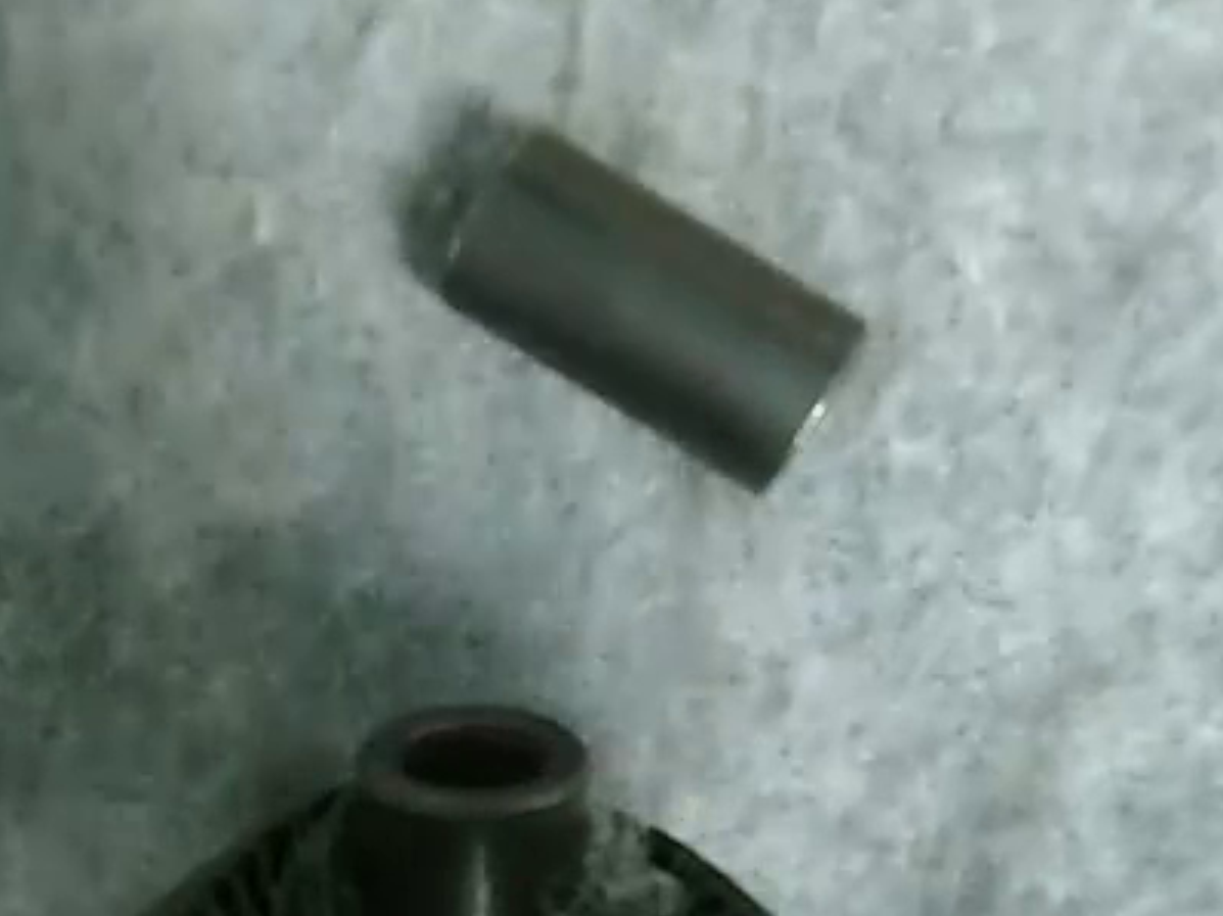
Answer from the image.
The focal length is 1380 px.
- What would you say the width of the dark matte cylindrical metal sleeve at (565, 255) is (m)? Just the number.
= 0.016
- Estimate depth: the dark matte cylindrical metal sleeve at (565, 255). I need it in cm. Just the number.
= 11.2
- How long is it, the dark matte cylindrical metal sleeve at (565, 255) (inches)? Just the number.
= 1.3
